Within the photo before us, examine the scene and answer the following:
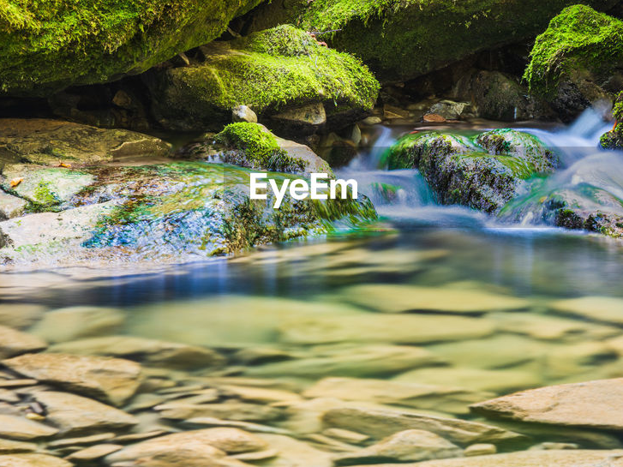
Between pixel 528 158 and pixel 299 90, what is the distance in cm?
230

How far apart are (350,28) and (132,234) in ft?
15.0

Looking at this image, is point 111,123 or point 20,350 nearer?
point 20,350

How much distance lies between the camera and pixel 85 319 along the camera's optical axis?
4.23m

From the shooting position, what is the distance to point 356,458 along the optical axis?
8.48 feet

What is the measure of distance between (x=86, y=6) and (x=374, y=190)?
2992 millimetres

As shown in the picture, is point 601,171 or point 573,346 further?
point 601,171

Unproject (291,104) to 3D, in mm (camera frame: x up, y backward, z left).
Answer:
(1261, -7940, 191)

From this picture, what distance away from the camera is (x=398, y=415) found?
2920 millimetres

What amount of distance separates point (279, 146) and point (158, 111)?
4.43 ft

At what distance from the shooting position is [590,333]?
3.90 m

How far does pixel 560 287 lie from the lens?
15.6 ft

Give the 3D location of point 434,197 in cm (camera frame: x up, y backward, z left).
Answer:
(33, -749, -115)

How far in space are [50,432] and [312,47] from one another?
6.45 m

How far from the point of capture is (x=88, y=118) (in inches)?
297

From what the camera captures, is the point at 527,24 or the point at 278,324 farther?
the point at 527,24

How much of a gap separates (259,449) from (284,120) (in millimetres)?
5625

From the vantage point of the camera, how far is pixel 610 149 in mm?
7356

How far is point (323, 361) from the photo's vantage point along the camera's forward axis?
362 cm

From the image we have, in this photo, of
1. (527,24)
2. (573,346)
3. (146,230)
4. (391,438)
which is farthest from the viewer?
(527,24)

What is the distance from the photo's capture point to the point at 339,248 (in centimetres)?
592

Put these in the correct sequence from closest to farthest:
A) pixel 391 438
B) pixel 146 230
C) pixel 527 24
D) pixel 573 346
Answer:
1. pixel 391 438
2. pixel 573 346
3. pixel 146 230
4. pixel 527 24

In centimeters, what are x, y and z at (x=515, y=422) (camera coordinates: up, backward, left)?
(-66, -281, -71)
